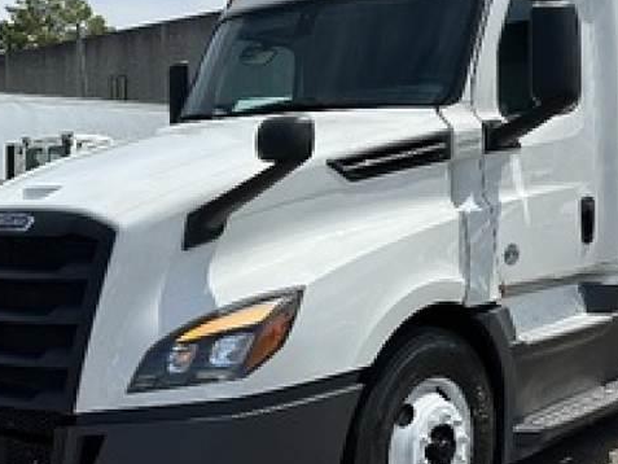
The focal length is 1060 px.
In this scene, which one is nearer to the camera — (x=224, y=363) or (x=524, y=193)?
(x=224, y=363)

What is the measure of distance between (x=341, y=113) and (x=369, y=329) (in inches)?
47.1

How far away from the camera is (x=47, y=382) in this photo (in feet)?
12.9

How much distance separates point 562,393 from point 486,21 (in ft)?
6.25

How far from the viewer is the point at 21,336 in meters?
4.07

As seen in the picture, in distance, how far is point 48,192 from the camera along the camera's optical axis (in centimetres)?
423

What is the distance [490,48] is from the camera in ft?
16.0

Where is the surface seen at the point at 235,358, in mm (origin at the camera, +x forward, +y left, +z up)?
(3777, 253, -440)

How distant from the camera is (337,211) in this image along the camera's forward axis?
4.24 meters

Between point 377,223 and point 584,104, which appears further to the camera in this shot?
point 584,104

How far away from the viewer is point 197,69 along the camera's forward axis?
19.5ft

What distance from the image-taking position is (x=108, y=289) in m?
3.80

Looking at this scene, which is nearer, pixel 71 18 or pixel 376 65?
pixel 376 65

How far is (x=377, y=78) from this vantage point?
497 centimetres

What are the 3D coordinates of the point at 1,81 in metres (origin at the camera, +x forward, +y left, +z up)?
(51.52, 14.24, 7.10)

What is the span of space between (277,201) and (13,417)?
4.03 ft

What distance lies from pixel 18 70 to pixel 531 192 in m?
47.6

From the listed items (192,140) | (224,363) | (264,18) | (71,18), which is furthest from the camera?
(71,18)

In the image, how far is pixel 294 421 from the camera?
12.6ft

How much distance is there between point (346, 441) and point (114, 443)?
869mm

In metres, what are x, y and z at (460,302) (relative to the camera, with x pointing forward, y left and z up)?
(4.59, -0.66, -0.31)

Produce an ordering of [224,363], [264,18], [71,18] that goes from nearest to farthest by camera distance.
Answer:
[224,363]
[264,18]
[71,18]

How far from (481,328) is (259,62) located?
1.84 metres
